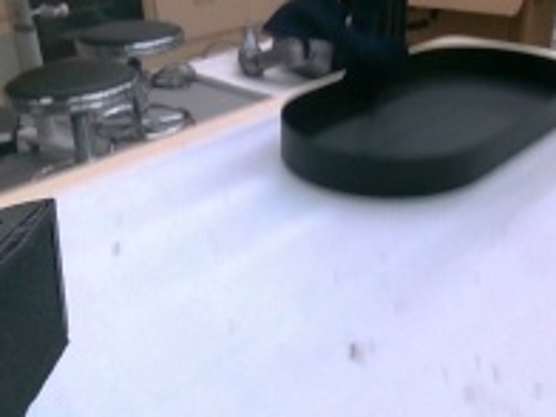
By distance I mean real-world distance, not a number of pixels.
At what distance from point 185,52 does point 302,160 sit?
9.268 feet

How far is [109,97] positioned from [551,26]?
1607 mm

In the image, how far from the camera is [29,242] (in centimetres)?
8.6

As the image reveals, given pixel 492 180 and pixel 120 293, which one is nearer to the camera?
pixel 120 293

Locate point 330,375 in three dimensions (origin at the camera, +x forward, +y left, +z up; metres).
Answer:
(0.261, -0.022, -0.070)

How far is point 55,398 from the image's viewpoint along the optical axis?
0.25 metres

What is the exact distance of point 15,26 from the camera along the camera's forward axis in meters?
1.85

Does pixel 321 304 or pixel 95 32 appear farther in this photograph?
pixel 95 32

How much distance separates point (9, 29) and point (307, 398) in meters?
1.93

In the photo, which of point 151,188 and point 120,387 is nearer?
point 120,387

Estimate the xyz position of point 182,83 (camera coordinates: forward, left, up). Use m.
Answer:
(2.786, 0.435, 0.568)

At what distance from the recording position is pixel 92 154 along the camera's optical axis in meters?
1.58

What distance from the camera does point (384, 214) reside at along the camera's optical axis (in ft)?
1.25

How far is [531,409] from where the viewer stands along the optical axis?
0.796 feet

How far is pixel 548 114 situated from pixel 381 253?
21.3 centimetres

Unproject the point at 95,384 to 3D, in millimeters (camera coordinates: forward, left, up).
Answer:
(260, 78, -75)

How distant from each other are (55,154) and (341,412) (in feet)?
6.74

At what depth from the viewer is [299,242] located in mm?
355

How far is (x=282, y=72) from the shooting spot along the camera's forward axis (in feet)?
9.01

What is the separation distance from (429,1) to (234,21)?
141.5 cm

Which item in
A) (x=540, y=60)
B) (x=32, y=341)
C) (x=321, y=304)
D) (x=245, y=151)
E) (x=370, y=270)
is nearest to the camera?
(x=32, y=341)

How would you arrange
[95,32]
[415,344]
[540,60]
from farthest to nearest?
[95,32] → [540,60] → [415,344]

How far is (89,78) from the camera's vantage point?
56.47 inches
